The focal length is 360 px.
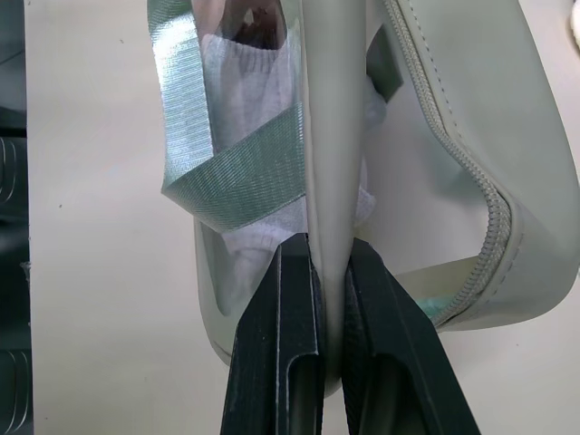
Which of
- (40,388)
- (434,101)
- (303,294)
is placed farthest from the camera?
(40,388)

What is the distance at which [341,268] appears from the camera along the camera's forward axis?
7.1cm

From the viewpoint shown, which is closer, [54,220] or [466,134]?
[466,134]

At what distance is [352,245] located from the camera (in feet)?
0.257

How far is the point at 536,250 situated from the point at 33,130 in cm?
25.3

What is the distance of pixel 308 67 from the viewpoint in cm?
7.5

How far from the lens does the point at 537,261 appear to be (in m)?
0.084

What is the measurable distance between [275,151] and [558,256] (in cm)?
7.4

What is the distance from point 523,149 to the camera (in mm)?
92

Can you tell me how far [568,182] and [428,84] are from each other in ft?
0.145

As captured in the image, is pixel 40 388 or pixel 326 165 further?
pixel 40 388

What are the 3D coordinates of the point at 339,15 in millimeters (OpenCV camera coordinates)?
(11, -42, 74)

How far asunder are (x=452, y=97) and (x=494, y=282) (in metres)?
0.047

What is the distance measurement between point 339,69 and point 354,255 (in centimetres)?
3.9

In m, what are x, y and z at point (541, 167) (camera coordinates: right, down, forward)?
(0.065, -0.013, 0.090)

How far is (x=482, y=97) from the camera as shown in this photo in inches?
3.70

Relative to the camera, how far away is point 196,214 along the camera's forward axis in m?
0.119

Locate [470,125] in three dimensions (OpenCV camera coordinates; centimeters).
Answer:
(4.7, -2.3, 9.0)

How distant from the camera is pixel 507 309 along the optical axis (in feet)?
0.298

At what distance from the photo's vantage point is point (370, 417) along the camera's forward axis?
0.064 meters

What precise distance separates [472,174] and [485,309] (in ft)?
0.109

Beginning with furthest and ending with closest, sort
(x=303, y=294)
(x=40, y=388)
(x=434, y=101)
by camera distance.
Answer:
(x=40, y=388) > (x=434, y=101) > (x=303, y=294)
